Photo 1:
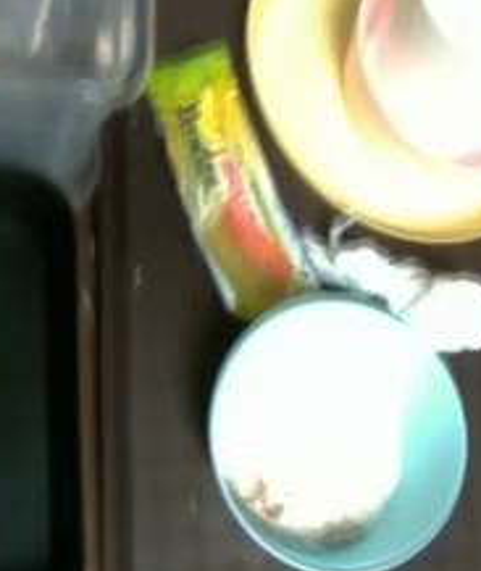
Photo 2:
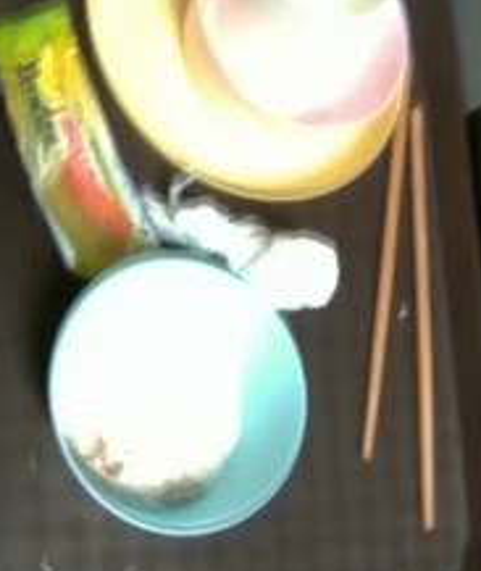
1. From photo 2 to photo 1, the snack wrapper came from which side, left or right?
left
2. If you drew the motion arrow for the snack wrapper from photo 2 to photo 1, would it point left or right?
right
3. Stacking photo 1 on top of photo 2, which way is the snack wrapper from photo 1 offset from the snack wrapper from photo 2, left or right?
right
